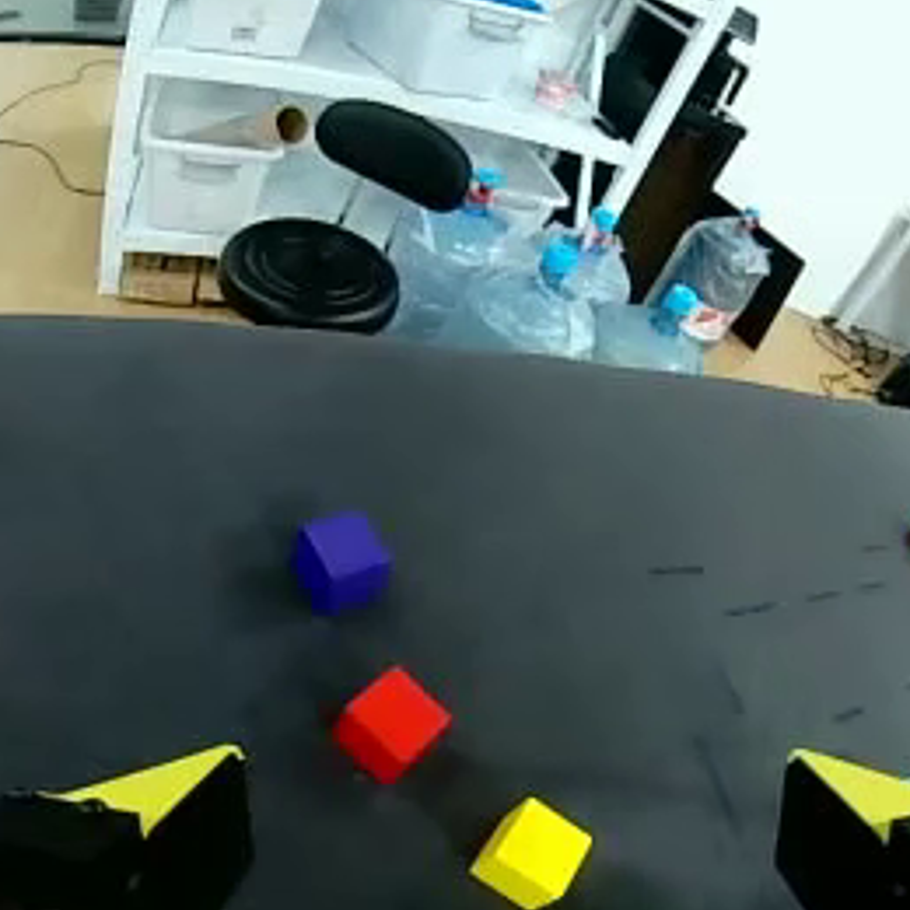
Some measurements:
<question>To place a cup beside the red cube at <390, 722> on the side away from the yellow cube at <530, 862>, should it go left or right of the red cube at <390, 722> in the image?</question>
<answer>Left</answer>
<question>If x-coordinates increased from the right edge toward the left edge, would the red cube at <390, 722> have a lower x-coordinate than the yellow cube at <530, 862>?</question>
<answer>No</answer>
